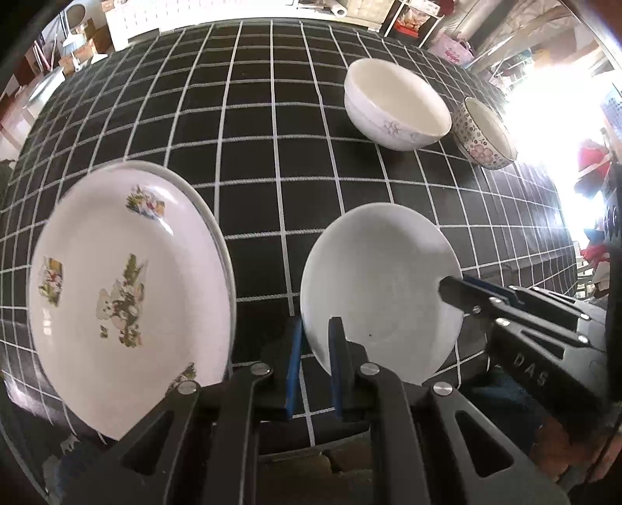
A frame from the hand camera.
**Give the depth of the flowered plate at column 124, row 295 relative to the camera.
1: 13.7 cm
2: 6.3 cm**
1

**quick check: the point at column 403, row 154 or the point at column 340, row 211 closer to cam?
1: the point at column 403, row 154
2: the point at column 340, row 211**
2

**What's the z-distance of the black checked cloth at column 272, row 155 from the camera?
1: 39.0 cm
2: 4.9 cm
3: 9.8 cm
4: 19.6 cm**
4

